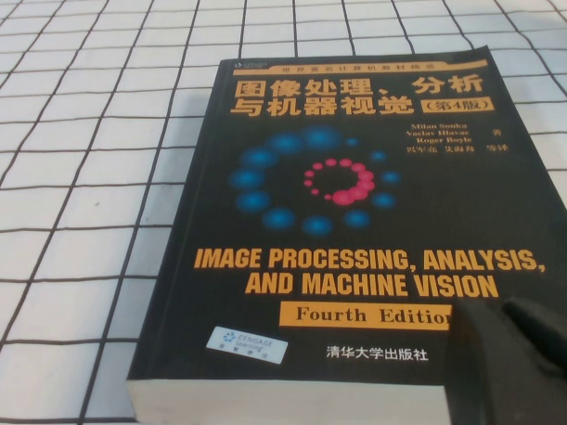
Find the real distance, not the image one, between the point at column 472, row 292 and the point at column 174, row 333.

Approximately 115 mm.

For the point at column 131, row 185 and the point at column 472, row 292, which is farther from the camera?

Looks like the point at column 131, row 185.

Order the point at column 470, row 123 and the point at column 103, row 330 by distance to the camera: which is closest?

The point at column 103, row 330, I think.

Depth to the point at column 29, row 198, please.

337 mm or so.

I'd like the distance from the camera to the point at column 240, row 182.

The camera is 281 mm from the point at column 240, row 182.

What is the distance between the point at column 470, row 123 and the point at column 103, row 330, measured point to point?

They're about 216 mm apart.

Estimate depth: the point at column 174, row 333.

Somewhere near 213 mm.

